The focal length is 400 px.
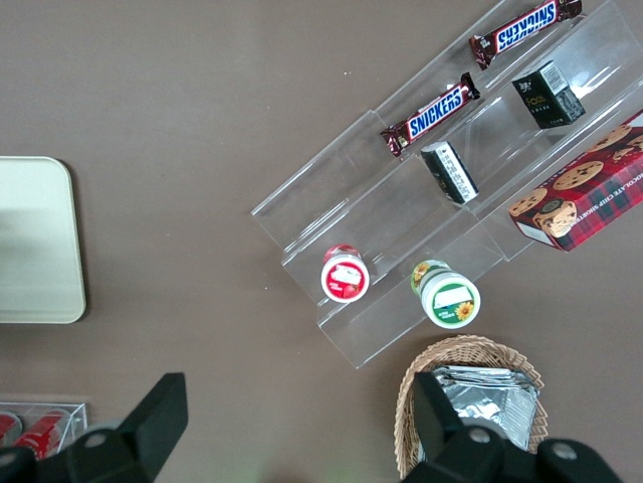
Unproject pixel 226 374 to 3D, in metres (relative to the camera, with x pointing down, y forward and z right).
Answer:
(0.221, 0.647, -0.164)

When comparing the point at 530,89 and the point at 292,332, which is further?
the point at 292,332

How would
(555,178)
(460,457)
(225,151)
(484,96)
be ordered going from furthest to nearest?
1. (225,151)
2. (484,96)
3. (555,178)
4. (460,457)

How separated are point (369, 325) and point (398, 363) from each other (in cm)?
13.8

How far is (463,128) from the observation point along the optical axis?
0.564 metres

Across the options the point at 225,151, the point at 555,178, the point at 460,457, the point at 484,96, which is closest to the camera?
the point at 460,457

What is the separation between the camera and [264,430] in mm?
665

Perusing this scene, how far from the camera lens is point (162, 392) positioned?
12.2 cm

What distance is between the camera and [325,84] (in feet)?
1.844

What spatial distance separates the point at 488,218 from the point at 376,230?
169 mm

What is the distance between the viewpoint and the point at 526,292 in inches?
24.66

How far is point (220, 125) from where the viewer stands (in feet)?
1.872

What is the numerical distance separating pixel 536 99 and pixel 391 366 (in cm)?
43.7

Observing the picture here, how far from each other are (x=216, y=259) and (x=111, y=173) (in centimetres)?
19.4

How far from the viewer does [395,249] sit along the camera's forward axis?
0.608 meters

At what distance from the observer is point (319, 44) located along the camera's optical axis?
21.72 inches

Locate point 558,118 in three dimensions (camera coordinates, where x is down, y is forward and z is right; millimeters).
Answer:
(-129, 430, 247)

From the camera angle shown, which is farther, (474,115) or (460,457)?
(474,115)

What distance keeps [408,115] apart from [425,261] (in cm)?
21.6

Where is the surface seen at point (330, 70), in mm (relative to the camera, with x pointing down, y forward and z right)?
(-234, 559, 3)

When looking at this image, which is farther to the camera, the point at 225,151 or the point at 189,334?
the point at 189,334

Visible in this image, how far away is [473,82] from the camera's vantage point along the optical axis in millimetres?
525

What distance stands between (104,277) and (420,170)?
0.505 m
